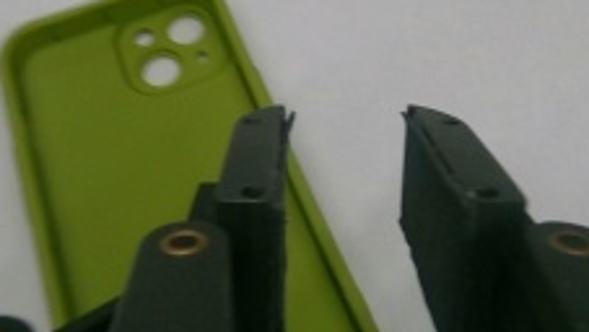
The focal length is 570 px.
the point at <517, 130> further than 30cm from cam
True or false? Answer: False.
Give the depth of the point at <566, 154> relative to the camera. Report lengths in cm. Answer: ~17cm.
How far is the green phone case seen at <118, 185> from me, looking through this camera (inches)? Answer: ~7in.
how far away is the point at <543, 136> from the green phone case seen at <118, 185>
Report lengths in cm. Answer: ~13cm.
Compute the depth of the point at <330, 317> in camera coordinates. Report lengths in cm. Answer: ~16cm.
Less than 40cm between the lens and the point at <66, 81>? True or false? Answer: True.
